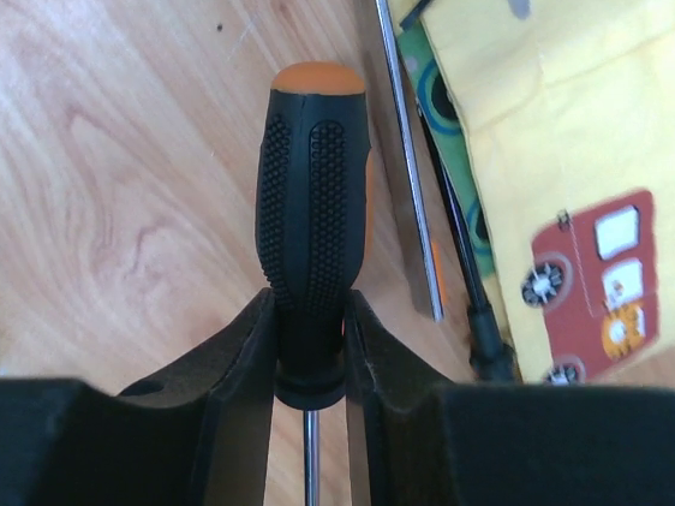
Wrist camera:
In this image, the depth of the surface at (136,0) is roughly 12 centimeters.
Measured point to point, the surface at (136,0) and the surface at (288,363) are 11 centimeters apart.
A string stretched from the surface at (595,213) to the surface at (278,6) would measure 13 centimeters.
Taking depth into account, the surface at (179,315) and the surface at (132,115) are 7 centimeters apart.
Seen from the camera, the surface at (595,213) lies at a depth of 17 centimeters.
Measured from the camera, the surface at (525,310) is 18 centimeters away.
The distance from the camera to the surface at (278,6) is 13 centimeters.
